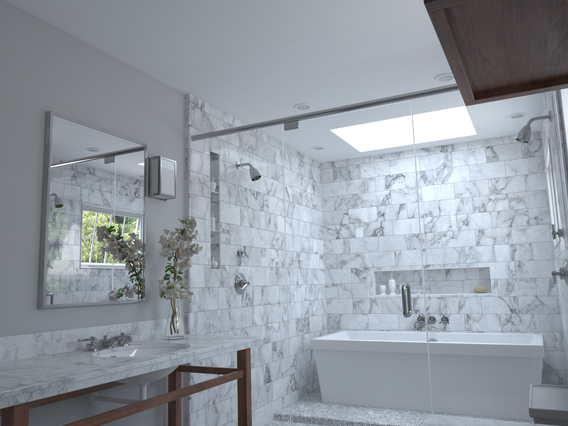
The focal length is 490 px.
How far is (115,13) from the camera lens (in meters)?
2.46

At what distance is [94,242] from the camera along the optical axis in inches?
104

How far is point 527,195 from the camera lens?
6846mm

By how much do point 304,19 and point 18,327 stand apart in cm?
205

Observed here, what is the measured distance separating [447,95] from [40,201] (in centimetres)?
584

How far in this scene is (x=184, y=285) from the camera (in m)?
3.05

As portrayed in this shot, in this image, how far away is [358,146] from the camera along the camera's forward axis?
787cm

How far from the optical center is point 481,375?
5.23 m

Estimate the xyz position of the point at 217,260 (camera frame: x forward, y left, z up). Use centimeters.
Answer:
(639, 87, -62)

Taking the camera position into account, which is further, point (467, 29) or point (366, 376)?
point (366, 376)

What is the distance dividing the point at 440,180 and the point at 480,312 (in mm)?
2051

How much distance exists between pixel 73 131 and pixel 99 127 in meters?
0.18

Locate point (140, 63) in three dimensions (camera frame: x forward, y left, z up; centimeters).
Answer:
(302, 88, 92)

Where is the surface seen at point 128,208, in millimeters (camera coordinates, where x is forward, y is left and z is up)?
(2896, 913, 24)

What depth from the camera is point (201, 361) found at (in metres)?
5.69

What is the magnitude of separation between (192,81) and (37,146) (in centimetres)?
121

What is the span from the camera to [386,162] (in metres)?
7.75

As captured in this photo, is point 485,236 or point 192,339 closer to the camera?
point 192,339

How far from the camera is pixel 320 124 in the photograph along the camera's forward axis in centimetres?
746

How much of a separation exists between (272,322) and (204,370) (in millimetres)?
3231

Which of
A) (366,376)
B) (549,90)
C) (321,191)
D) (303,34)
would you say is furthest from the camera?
(321,191)

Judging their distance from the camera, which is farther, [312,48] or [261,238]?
[261,238]

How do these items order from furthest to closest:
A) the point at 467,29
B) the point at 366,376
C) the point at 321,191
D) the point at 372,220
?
1. the point at 321,191
2. the point at 372,220
3. the point at 366,376
4. the point at 467,29
